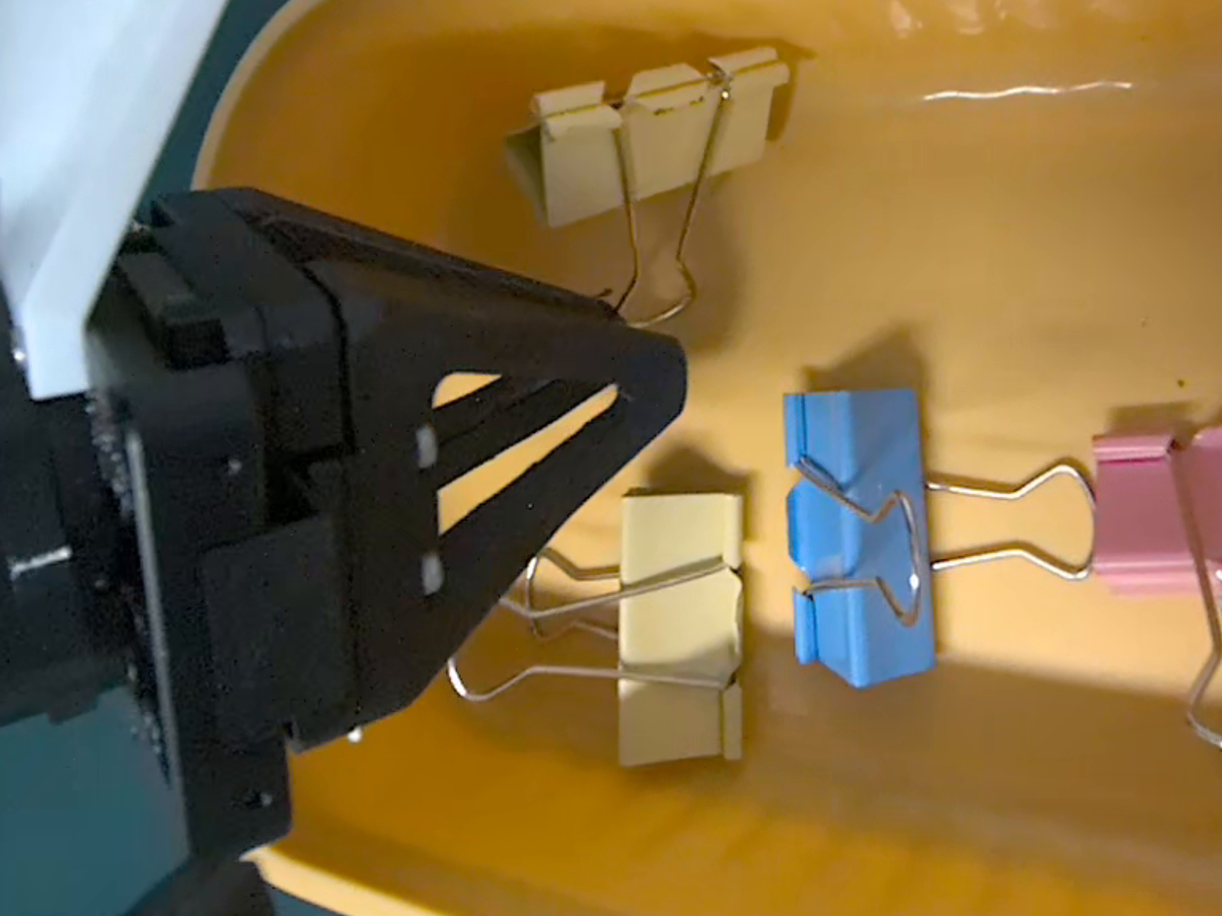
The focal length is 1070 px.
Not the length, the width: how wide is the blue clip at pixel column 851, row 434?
2.8cm
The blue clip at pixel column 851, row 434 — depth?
21.2cm
